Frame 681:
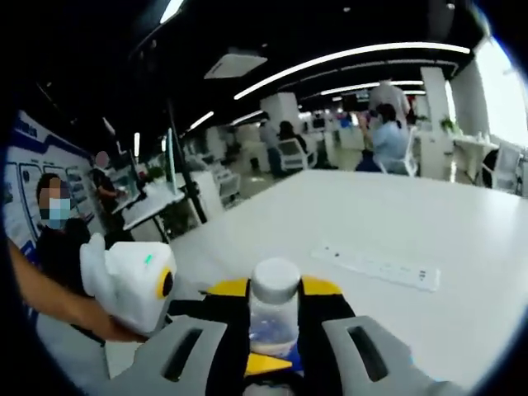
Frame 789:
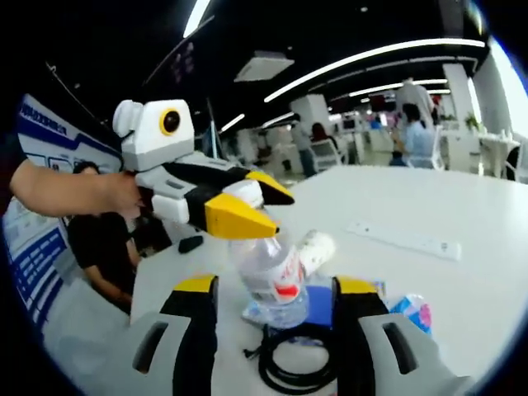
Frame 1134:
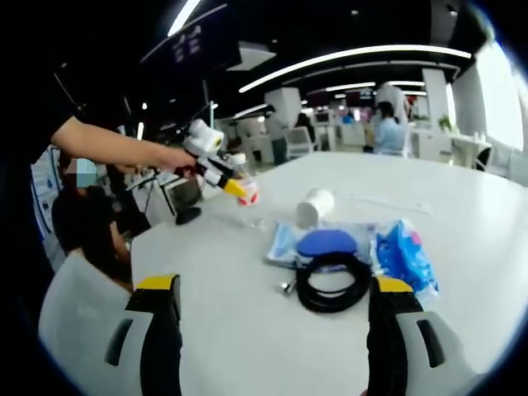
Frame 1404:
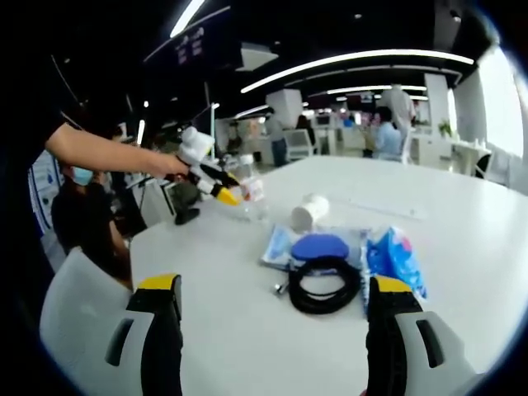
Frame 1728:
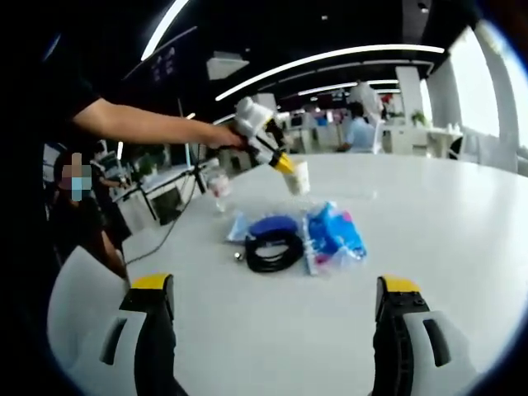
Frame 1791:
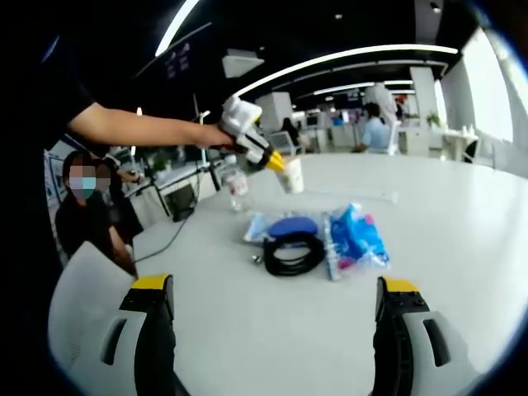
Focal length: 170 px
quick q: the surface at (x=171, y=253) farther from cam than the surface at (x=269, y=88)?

No.

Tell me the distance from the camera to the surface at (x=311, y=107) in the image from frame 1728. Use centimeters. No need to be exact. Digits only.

468

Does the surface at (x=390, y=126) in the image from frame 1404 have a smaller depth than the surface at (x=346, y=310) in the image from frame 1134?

No.

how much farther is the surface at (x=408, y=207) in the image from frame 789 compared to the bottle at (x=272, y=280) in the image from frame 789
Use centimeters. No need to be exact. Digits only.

25

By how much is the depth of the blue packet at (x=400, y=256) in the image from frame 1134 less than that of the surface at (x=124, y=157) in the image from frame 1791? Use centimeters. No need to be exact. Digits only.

213

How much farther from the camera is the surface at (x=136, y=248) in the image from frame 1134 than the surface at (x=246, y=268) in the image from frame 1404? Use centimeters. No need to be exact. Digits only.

10

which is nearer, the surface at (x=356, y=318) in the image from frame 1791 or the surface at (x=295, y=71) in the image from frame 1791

surface at (x=356, y=318) in the image from frame 1791

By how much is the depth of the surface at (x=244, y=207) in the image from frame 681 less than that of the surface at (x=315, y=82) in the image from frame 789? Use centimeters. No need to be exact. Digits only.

362

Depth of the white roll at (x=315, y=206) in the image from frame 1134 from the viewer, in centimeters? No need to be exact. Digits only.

33

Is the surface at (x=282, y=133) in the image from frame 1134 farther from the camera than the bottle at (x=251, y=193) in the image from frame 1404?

Yes.

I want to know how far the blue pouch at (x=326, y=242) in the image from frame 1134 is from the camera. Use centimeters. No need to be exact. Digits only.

30

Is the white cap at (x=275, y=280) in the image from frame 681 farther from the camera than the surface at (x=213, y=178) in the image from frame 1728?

No.

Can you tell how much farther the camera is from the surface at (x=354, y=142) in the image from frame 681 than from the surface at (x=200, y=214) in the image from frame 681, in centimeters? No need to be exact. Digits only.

315

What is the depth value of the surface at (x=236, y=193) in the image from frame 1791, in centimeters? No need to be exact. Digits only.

51

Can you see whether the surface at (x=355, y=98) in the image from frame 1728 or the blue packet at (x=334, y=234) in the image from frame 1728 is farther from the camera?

surface at (x=355, y=98) in the image from frame 1728

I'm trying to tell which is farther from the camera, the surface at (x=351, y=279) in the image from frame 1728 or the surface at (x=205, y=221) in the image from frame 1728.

surface at (x=205, y=221) in the image from frame 1728

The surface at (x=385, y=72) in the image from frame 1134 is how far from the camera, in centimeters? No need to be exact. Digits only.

326

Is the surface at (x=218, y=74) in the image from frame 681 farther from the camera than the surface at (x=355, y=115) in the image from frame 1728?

Yes.

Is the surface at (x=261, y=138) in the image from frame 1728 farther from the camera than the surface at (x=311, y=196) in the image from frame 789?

No.

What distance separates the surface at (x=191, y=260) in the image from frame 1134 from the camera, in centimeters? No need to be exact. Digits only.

34

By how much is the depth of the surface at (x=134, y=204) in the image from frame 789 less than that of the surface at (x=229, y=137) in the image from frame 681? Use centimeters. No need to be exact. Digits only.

497

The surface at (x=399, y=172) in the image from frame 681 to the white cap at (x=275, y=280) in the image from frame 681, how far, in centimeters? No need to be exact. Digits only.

196

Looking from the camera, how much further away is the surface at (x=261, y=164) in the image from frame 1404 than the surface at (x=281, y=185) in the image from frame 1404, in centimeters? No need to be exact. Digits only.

400

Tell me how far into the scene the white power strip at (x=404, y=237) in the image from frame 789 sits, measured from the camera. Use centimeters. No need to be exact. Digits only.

29

